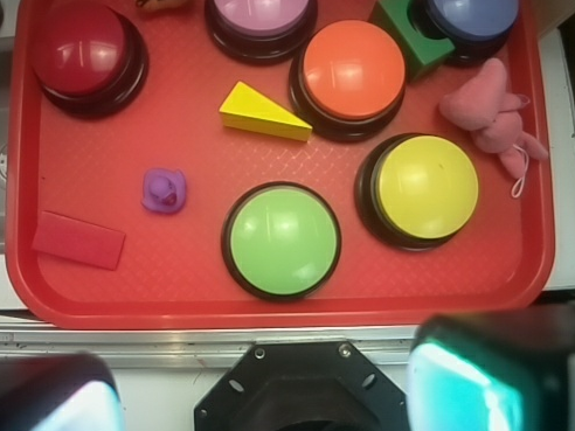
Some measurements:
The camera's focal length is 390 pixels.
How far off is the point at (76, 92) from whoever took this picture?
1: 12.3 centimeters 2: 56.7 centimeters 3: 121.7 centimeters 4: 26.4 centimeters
4
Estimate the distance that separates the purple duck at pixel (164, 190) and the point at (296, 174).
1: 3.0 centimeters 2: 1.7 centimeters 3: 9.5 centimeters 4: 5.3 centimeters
3
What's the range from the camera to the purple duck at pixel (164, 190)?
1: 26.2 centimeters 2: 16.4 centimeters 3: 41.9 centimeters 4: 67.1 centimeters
1
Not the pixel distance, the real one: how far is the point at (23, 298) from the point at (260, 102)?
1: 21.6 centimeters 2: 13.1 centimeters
1
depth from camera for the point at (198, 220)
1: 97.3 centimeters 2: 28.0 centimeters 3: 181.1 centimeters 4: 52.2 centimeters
2
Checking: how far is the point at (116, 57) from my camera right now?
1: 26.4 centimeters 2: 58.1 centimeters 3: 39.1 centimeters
1
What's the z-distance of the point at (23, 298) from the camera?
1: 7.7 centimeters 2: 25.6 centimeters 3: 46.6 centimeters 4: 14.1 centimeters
2
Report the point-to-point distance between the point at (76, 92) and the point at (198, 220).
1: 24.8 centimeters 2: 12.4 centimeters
2
